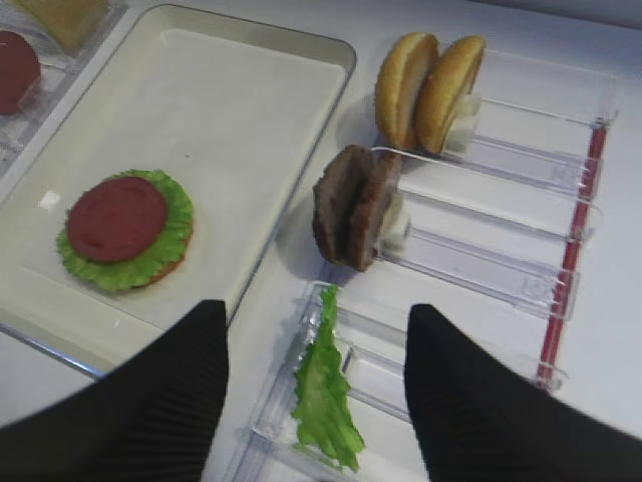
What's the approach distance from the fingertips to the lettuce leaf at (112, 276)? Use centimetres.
25.4 centimetres
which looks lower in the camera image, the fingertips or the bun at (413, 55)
the fingertips
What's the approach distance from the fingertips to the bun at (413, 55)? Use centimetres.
28.2 centimetres
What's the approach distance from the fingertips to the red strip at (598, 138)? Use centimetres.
31.6 centimetres
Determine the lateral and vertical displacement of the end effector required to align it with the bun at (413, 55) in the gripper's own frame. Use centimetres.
6.9 centimetres to the right and 5.1 centimetres up
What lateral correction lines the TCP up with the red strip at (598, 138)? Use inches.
9.4 inches to the right
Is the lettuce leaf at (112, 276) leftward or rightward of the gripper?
left
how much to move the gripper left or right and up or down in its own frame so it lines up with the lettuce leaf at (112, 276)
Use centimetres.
17.0 centimetres to the left and 11.8 centimetres down
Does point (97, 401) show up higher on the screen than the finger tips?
no
